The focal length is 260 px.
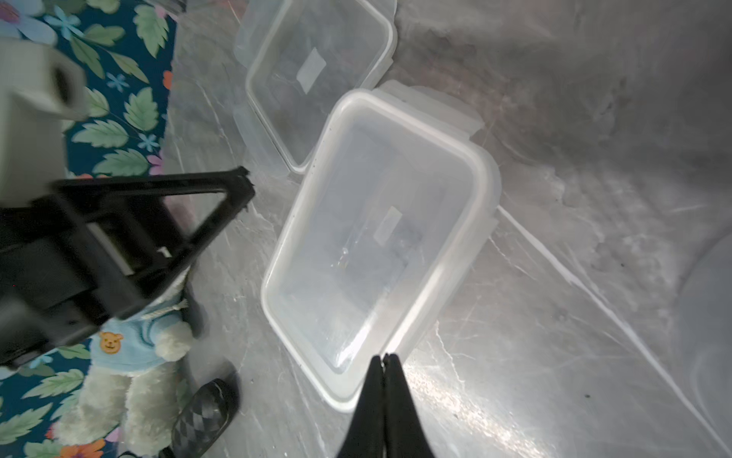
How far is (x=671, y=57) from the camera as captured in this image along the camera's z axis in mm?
145

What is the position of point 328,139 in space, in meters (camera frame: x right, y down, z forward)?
(-0.028, -0.048, 0.158)

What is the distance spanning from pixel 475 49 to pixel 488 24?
0.017 m

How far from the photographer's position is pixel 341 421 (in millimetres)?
262

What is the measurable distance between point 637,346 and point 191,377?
55.8cm

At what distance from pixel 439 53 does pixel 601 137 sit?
0.132m

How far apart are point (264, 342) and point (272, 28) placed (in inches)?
14.68

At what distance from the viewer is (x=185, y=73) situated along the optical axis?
45.9 cm

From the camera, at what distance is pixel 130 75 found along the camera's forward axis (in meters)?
0.493

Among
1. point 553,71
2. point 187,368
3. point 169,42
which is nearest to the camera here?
point 553,71

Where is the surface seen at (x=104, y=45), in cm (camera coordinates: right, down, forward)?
(-48.8, -29.8, 46.0)

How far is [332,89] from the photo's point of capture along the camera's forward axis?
27.2 centimetres

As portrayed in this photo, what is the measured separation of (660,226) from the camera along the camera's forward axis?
146mm

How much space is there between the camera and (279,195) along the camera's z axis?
0.315 meters

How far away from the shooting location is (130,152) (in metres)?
0.516

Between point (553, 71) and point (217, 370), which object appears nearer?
point (553, 71)

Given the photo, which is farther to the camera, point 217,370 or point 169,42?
point 169,42

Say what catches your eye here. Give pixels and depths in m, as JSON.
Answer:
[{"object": "flat lid", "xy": [316, 71], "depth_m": 0.285}]
